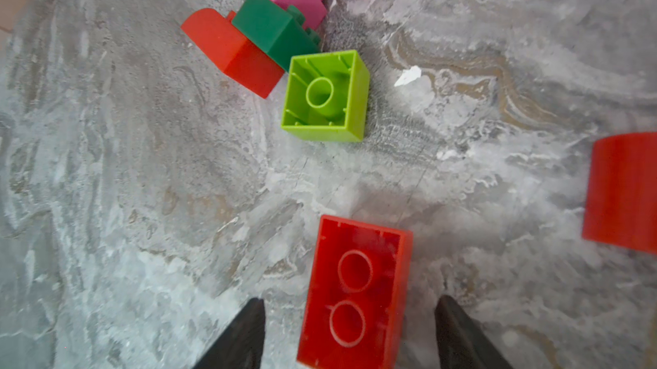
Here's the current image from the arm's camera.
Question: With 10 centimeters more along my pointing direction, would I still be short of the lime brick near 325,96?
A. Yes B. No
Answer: B

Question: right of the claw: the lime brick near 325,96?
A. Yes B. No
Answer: B

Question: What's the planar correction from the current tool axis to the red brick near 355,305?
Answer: 0.0 centimeters to the right, 0.3 centimeters up

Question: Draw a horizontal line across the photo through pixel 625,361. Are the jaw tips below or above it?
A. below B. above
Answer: B

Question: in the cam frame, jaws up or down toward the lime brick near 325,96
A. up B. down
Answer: A

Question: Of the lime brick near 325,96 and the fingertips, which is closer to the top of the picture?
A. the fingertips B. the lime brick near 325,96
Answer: B

